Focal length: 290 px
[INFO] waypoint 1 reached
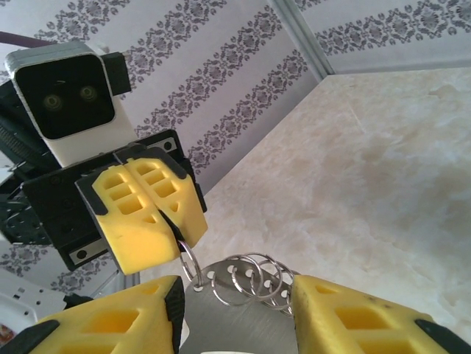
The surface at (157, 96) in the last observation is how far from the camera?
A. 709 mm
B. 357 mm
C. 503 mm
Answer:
A
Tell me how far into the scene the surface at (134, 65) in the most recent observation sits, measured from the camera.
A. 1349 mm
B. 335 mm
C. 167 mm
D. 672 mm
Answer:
D
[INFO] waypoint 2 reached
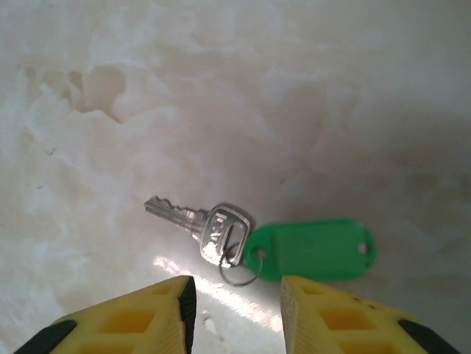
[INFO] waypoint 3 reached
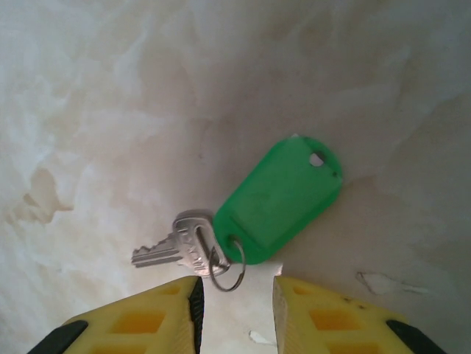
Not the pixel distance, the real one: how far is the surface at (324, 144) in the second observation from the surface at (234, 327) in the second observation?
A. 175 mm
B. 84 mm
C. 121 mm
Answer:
B
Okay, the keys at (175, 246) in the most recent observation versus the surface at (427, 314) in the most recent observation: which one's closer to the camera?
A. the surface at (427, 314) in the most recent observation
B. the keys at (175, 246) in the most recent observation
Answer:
A
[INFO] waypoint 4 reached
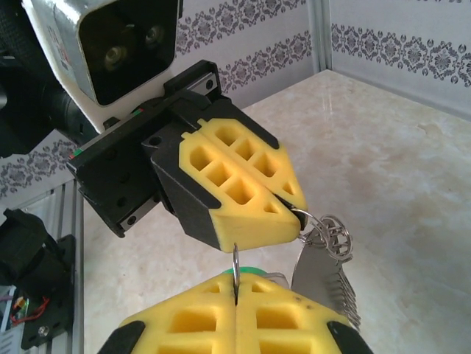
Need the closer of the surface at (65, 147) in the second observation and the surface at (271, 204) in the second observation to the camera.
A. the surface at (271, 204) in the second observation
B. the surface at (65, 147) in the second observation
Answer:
A
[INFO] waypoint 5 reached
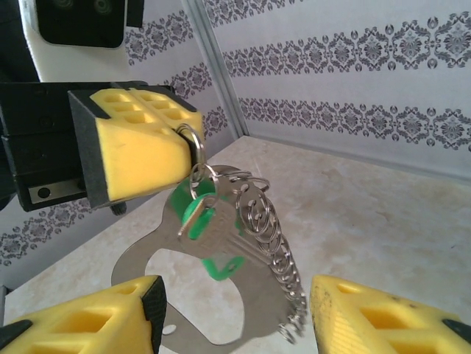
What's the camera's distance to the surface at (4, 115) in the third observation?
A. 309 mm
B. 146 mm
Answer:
B
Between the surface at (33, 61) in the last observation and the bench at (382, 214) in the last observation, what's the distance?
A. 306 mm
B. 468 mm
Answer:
B
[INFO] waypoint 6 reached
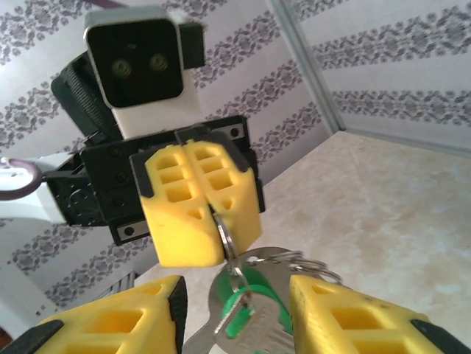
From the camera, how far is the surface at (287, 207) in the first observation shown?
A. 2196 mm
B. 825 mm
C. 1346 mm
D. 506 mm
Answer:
D
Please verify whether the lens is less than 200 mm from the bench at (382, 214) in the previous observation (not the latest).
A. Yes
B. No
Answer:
B
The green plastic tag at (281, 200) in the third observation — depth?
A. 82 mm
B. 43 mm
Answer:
A
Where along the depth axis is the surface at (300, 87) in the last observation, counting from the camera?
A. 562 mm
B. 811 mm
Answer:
B
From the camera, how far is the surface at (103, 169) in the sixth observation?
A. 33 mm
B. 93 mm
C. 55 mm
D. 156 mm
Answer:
D
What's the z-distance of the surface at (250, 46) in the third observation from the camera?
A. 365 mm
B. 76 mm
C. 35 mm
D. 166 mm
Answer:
B
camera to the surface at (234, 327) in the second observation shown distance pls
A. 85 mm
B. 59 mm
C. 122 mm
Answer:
C
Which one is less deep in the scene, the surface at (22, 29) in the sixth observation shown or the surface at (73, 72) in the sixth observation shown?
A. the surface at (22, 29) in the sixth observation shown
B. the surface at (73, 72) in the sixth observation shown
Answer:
B
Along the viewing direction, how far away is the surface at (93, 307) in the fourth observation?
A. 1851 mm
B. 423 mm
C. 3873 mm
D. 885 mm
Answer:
B
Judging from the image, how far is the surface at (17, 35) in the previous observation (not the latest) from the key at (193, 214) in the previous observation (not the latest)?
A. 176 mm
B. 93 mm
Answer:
A
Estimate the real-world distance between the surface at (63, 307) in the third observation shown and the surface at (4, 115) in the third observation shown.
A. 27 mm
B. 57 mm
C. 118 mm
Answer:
C
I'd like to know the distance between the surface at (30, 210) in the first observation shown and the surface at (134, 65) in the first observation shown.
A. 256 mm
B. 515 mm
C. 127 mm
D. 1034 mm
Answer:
B
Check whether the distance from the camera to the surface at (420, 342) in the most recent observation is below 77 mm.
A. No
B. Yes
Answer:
B
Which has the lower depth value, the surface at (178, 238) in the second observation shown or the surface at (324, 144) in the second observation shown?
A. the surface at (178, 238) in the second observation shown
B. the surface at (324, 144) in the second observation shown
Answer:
B
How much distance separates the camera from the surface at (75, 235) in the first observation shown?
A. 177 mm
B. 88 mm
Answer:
A
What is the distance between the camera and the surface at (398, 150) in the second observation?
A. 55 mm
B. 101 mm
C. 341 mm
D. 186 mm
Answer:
B
